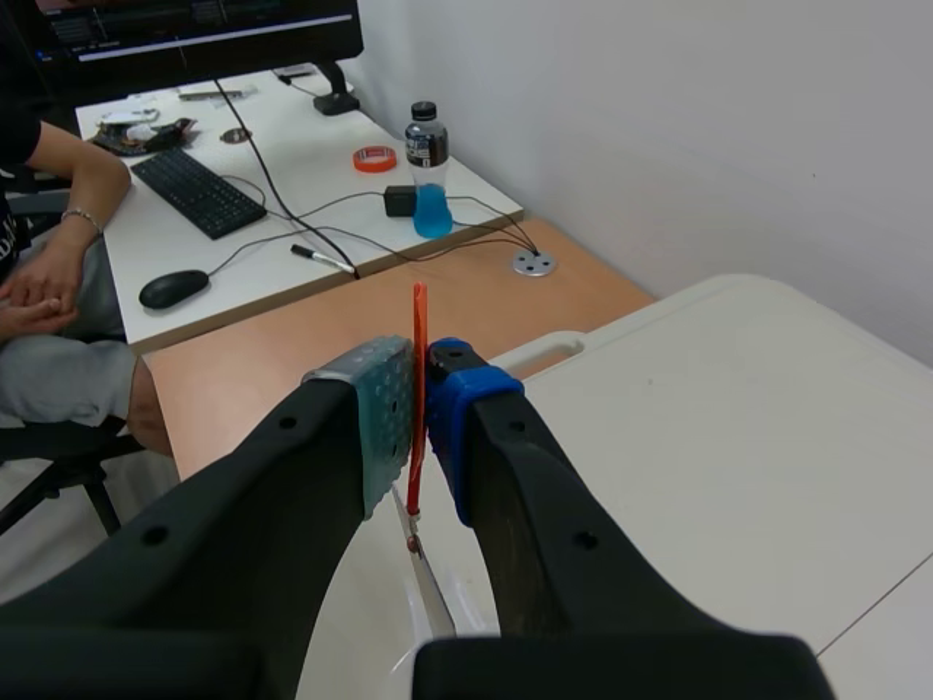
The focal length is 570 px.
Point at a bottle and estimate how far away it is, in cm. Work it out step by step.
Location: (426, 134)
Opposite edges: (424, 102), (434, 239)
Size in the image = sqrt((434 - 424)^2 + (239 - 102)^2) = 137 px
Real size: about 22.6 cm
Depth = focal length * real size / size in the image = 570 * 22.6 / 137 = 94.0 cm
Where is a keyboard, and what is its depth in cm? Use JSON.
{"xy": [196, 190], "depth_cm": 111.2}
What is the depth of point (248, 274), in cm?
92.6
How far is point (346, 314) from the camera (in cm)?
86.9
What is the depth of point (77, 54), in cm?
101.7
